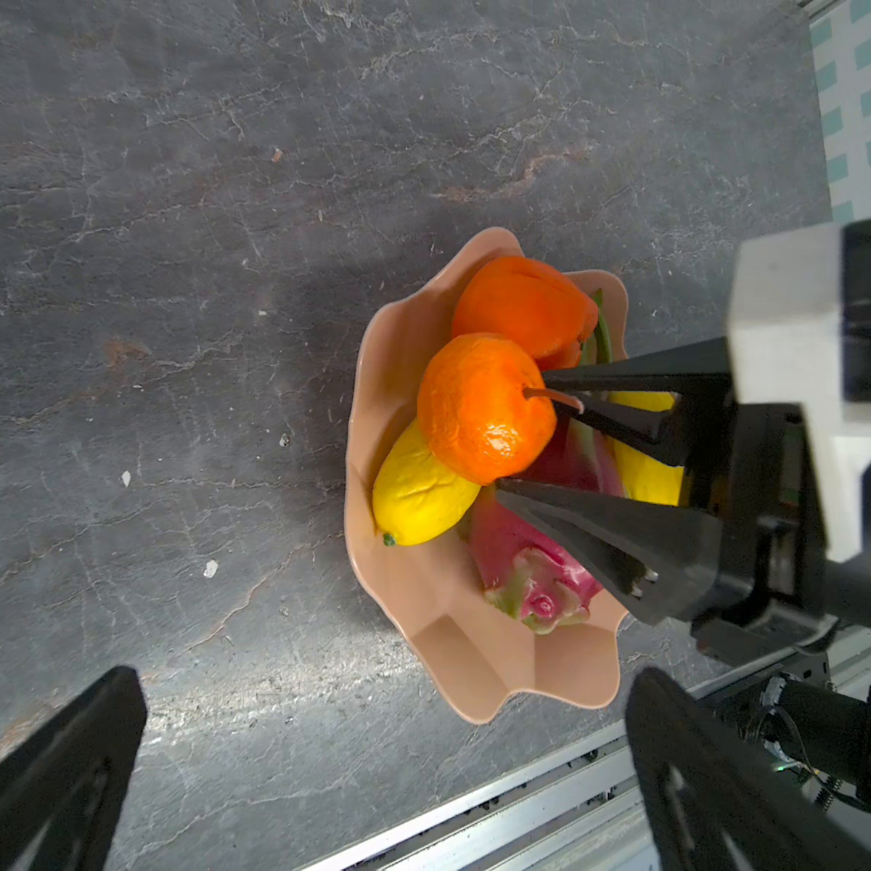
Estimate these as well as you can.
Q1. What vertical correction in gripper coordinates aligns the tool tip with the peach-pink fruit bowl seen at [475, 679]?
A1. Down 137 millimetres.

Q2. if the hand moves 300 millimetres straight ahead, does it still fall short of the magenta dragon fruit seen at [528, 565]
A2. No.

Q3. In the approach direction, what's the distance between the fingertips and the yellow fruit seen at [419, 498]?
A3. ~134 millimetres.

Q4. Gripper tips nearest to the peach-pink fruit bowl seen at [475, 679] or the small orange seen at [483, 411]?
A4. The small orange.

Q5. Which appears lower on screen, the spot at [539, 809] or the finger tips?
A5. The spot at [539, 809].

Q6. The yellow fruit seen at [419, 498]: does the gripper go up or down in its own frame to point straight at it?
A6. Down.

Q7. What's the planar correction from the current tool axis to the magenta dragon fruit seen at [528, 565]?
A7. Right 79 millimetres, then down 85 millimetres.

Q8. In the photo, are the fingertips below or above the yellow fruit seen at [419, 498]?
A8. Below.

